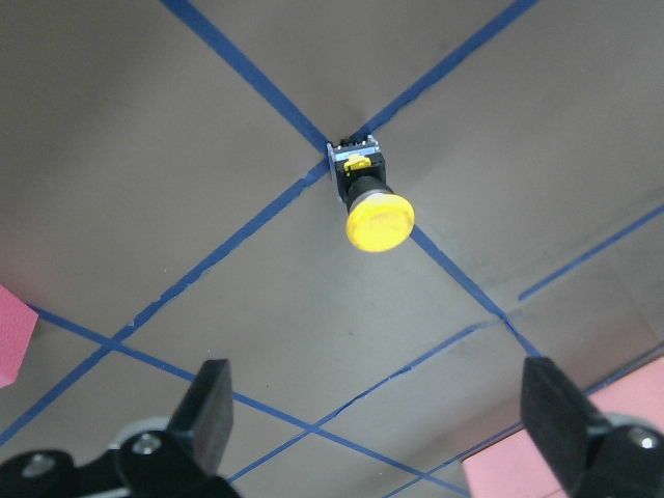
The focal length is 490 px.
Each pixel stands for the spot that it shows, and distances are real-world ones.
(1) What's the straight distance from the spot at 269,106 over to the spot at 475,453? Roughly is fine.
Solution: 564 mm
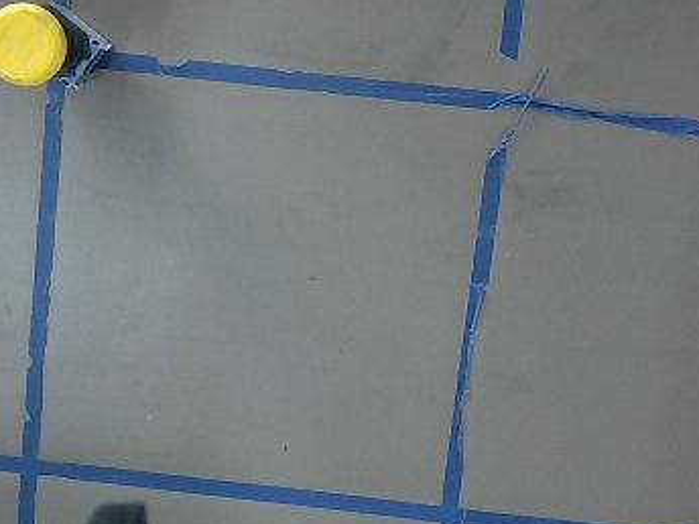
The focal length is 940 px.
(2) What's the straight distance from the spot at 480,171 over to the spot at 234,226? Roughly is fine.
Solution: 138 mm
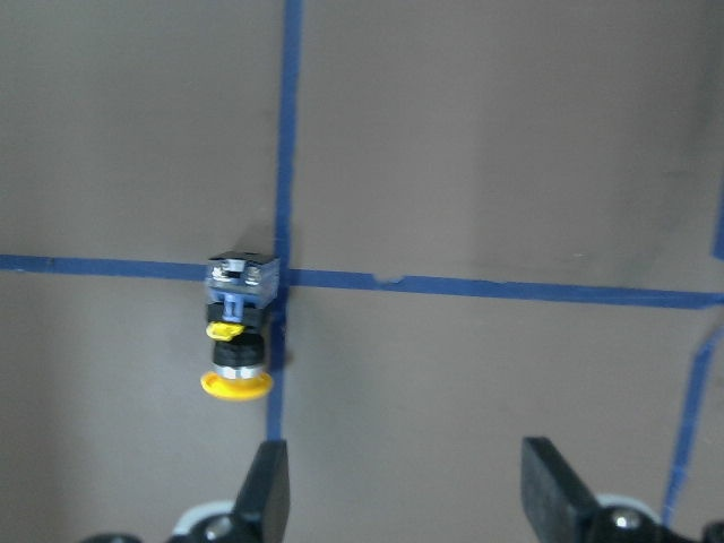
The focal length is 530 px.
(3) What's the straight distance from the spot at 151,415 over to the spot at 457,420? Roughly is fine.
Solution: 188 mm
